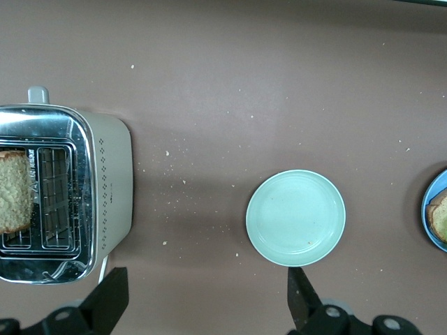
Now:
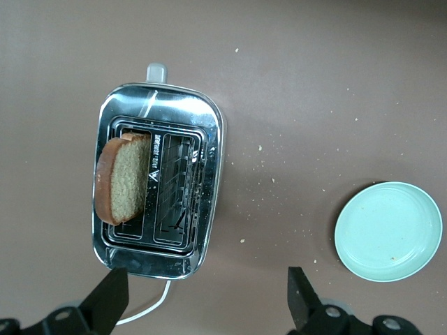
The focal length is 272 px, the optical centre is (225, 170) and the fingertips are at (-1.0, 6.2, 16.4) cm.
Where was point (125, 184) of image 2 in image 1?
[2, 197]
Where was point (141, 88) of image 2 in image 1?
[9, 110]
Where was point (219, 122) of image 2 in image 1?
[87, 132]
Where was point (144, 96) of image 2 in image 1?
[13, 116]
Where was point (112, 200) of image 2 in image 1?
out of view
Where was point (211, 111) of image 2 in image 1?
[77, 123]
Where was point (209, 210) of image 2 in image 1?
[89, 212]
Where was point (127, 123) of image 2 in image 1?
[3, 142]
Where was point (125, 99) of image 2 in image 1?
out of view
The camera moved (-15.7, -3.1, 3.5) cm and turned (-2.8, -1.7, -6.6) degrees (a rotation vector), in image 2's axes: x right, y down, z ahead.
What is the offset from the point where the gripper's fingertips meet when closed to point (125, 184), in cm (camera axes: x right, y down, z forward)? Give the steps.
Same point in image 1: (2, 197)
Lens distortion: small
With the camera's turn undone = (2, 197) rotated by (2.8, 1.7, 6.6) degrees = (15, 159)
Parallax in x = 15 − 125 = -110 px
Pixels from centre = 15 − 225 = -210 px
Depth = (focal length × move right − pixels from centre × move ahead) ÷ parallax = (272 × (-15.7) − (-210) × 3.5) ÷ (-110) = (-4270.4 − (-735)) ÷ (-110) = -3535.4 ÷ (-110) = 32.1 cm
Right of the camera ≈ -12.0 cm
Down from the camera ≈ 1.7 cm
Offset = (right, down, depth) − fingertips = (-12.0, 1.7, 32.1) − (-1.0, 6.2, 16.4) = (-11.0, -4.5, 15.7) cm
Between the fingers? no
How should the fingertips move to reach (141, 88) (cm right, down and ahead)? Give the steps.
Same point in image 1: (9, 110)
Lens distortion: small
With the camera's turn undone = (9, 110) rotated by (2.8, 1.7, 6.6) degrees = (28, 74)
Parallax in x = 28 − 141 = -113 px
Pixels from centre = 28 − 225 = -197 px
Depth = (focal length × move right − pixels from centre × move ahead) ÷ parallax = (272 × (-15.7) − (-197) × 3.5) ÷ (-113) = (-4270.4 − (-689.5)) ÷ (-113) = -3580.9 ÷ (-113) = 31.7 cm
Right of the camera = (x − centre x) × depth ÷ focal length = (141 − 225) × 31.7 ÷ 272 = -9.8 cm
Down from the camera = (y − centre y) × depth ÷ focal length = (88 − 170) × 31.7 ÷ 272 = -9.6 cm
Offset = (right, down, depth) − fingertips = (-9.8, -9.6, 31.7) − (-1.0, 6.2, 16.4) = (-8.8, -15.8, 15.3) cm
Between the fingers? no
